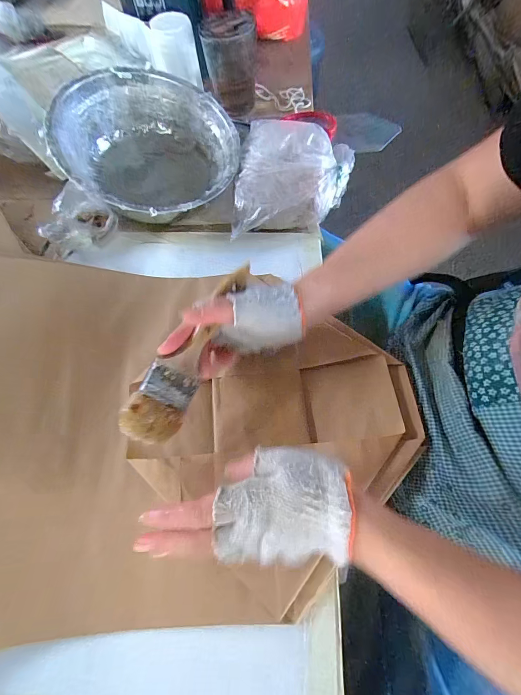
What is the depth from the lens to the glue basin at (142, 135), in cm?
43.4
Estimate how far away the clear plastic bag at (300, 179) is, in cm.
43.1
